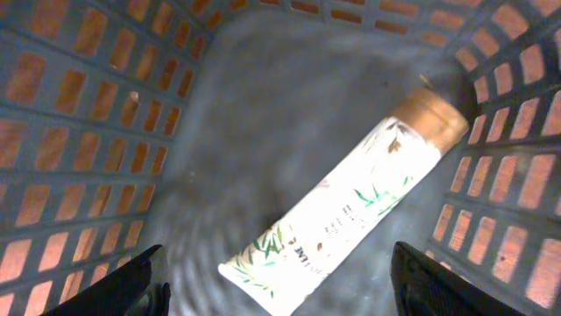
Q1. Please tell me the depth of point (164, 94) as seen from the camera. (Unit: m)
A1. 0.247 metres

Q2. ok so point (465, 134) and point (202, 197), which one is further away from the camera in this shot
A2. point (202, 197)

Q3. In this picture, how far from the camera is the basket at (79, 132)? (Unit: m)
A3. 0.193 metres

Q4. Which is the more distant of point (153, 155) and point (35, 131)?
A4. point (153, 155)

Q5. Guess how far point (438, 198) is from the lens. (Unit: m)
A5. 0.222 metres

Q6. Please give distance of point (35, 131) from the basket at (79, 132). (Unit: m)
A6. 0.026 metres

